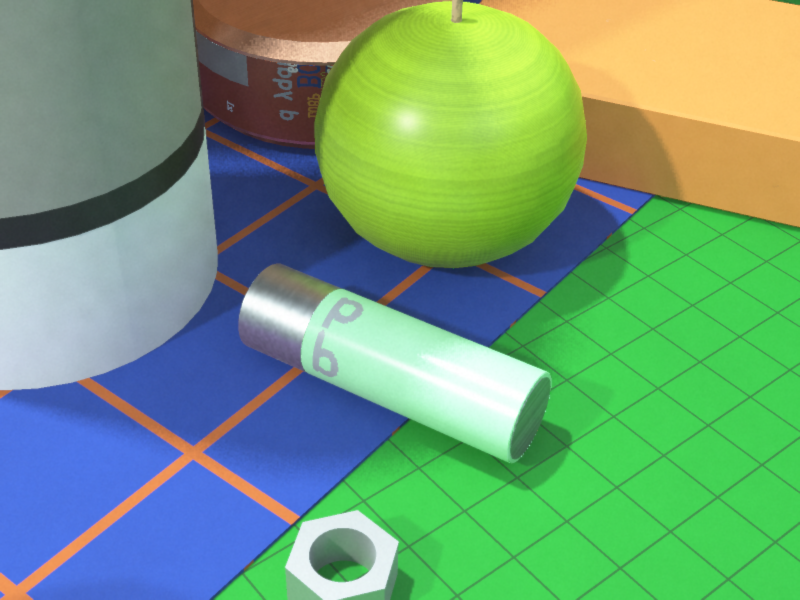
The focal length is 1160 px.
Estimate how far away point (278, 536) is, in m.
0.235
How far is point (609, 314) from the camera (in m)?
0.292
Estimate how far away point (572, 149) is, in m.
0.277
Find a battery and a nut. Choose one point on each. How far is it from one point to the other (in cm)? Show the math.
Battery: pixel (396, 361), depth ~ 24.9 cm
Nut: pixel (342, 546), depth ~ 22.9 cm
Gap across the image ~ 3.7 cm
Depth gap = 24.9 - 22.9 = 2.0 cm
Straight-line distance = sqrt(gap across the image**2 + depth gap**2) = sqrt(3.7**2 + 2.0**2) = 4.2 cm
